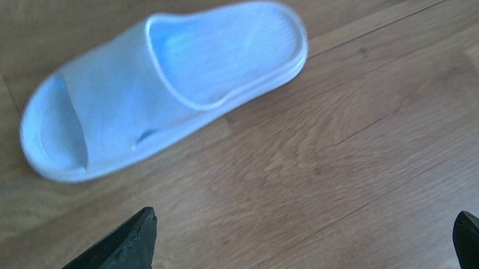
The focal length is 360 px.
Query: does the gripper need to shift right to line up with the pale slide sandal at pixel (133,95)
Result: No.
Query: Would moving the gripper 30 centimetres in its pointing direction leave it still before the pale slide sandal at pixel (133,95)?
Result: No.
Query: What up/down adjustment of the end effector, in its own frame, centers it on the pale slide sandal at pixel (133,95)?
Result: Down 3.4 centimetres.
